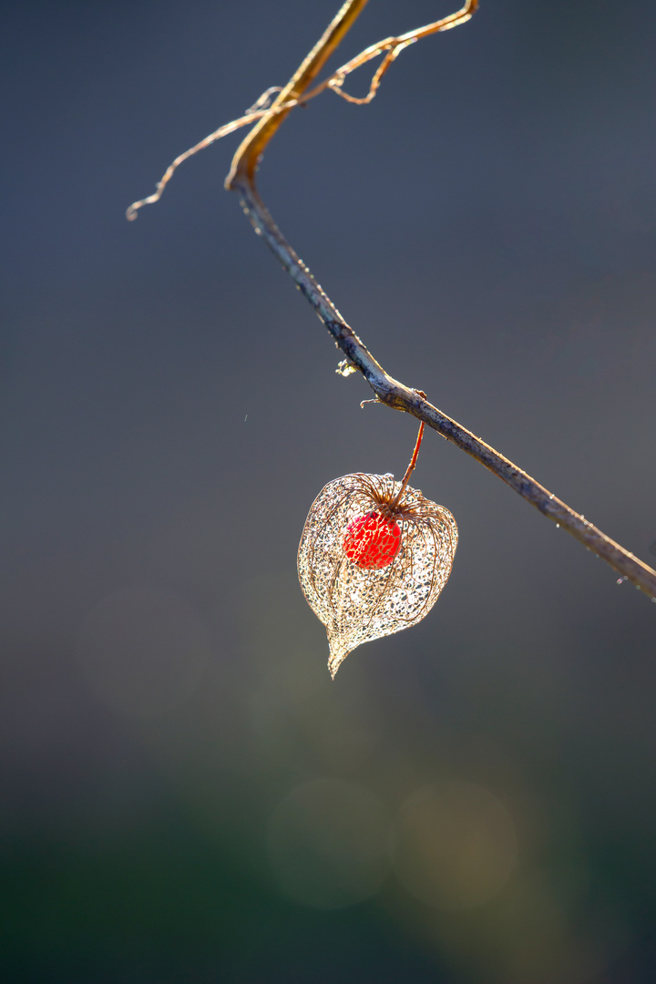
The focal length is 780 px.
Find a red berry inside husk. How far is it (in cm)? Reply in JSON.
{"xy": [372, 540], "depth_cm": 18.7}
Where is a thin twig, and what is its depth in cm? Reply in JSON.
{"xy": [410, 465], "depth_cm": 16.3}
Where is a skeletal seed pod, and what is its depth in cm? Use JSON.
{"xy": [373, 558], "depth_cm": 18.6}
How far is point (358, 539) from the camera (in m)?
0.187
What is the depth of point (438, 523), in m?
0.184
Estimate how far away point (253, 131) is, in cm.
13.4
